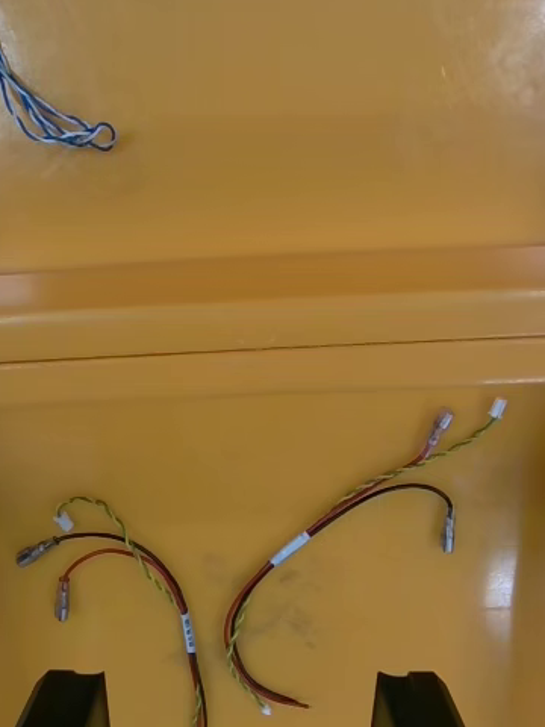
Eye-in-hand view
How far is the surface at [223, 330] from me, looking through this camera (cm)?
18.0 centimetres.

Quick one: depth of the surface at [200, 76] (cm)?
21.7 centimetres.

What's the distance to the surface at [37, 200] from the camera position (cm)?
22.8 centimetres.

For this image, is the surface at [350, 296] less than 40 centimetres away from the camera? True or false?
True.

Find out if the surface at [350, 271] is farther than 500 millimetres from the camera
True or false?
False.

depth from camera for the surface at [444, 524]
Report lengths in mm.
273 millimetres.

